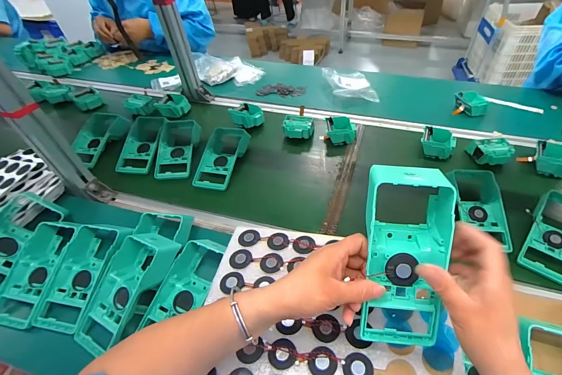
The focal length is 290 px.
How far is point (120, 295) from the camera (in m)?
0.433
